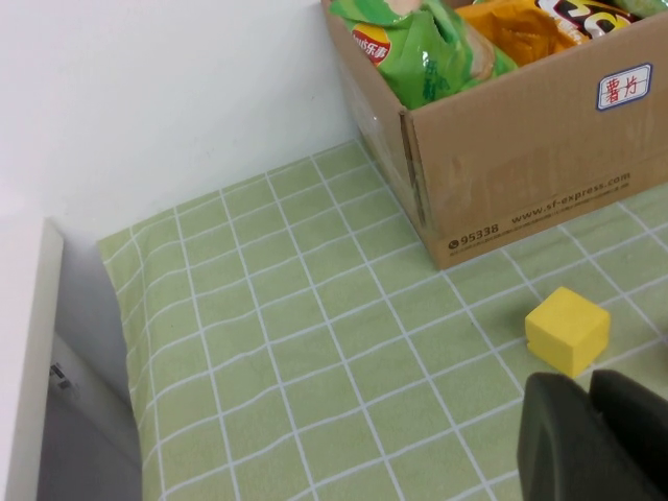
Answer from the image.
<question>Wider than 100 millimeters? I mean the yellow cube located at x=567, y=328.
(A) Yes (B) No</question>
<answer>B</answer>
<question>Depth to the brown box located at x=497, y=162, please.
(A) 926 millimeters (B) 628 millimeters (C) 289 millimeters (D) 426 millimeters</question>
<answer>D</answer>
